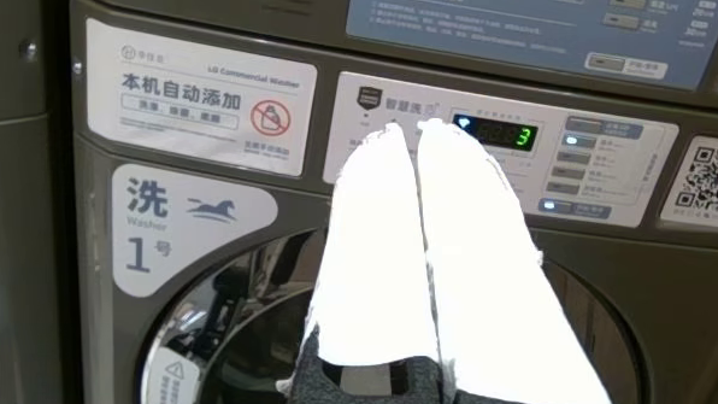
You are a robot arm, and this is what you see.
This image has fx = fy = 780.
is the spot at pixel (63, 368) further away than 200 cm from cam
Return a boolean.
false
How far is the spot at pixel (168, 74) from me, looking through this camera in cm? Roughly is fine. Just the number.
64
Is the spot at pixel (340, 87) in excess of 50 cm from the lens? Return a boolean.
true
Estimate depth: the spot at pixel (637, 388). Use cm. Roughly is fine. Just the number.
84
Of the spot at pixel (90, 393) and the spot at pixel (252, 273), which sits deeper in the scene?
spot at pixel (90, 393)
